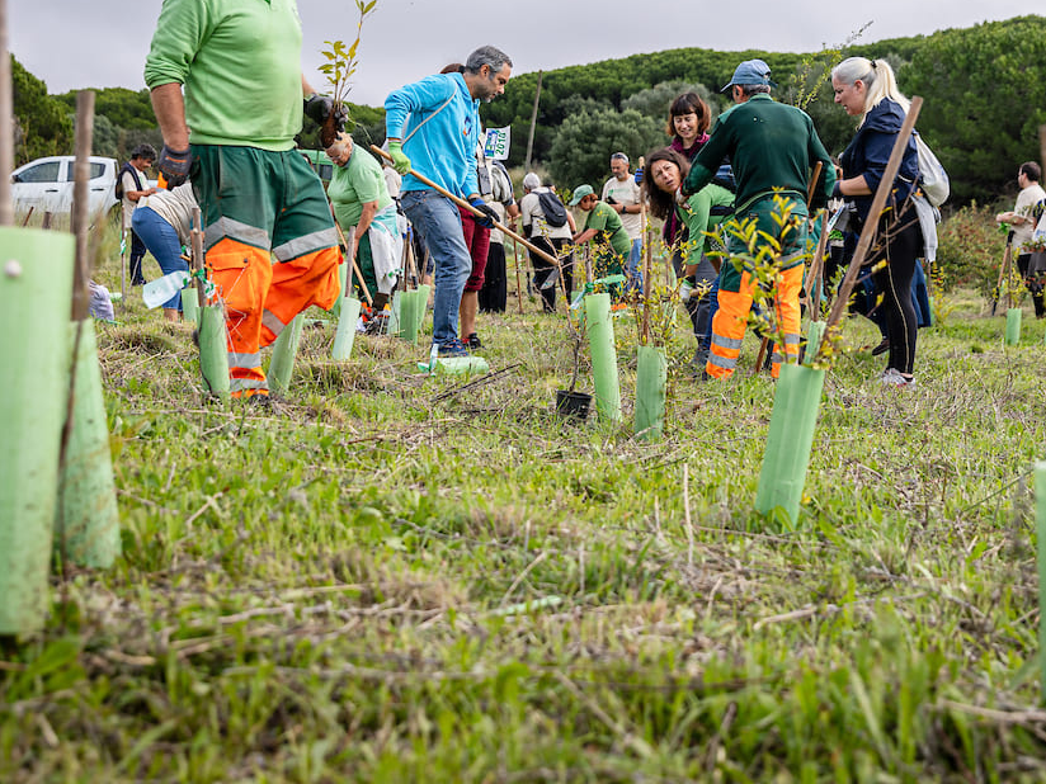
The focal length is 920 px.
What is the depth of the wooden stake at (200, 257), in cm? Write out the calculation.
Edges: (193, 208), (199, 321)
Actual size ≈ 38.4 cm
Apparent size = √((199 − 193)² + (321 − 208)²) = 113 px
Distance from the camera = focal length × actual size ÷ apparent size = 920 × 38.4 ÷ 113 = 312.6 cm
